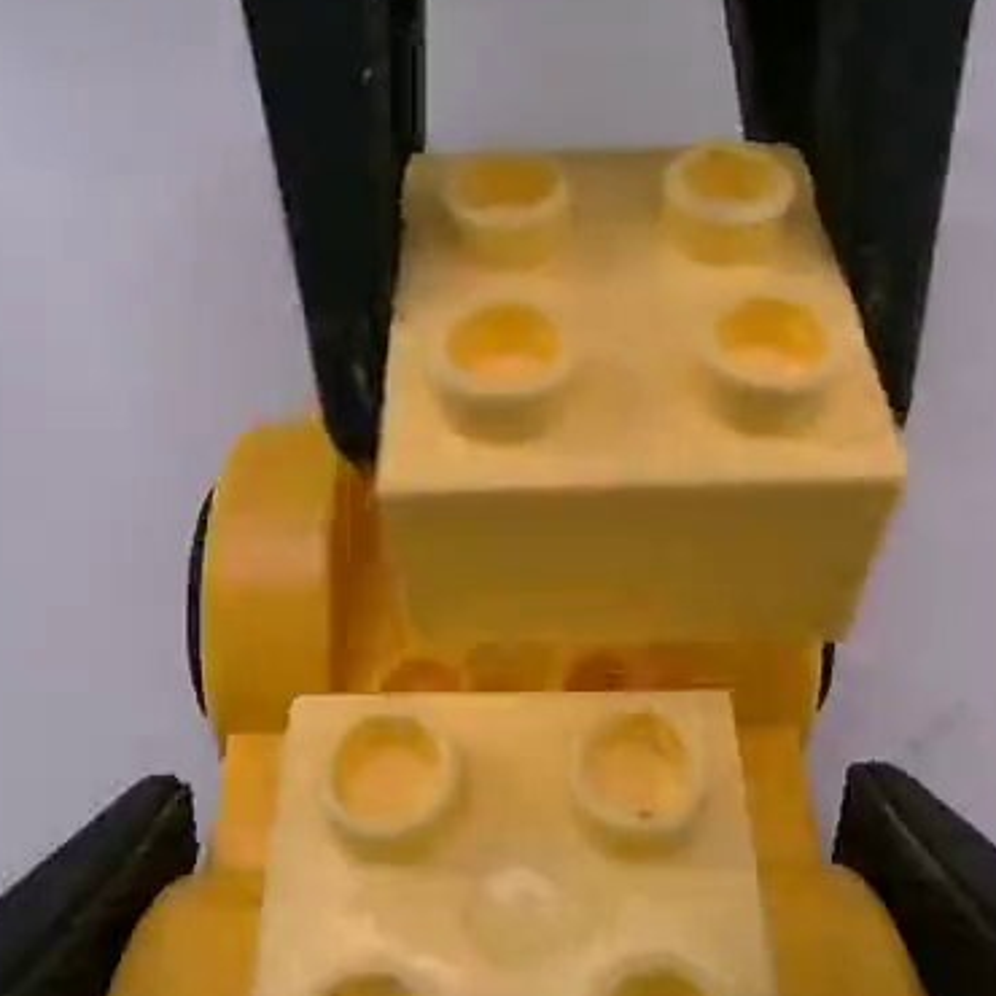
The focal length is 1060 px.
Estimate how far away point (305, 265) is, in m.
0.072
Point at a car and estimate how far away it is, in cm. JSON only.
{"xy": [275, 582], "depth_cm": 9.1}
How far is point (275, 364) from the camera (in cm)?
15.7
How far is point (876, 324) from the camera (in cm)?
7.5
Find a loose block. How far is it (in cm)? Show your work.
Position in the image: (644, 555)
Endpoints: (386, 391), (881, 391)
Size in pixels = 881 - 386 = 495 px
True size: about 3.2 cm
Depth = focal length * true size / size in pixels = 1060 * 3.2 / 495 = 6.9 cm
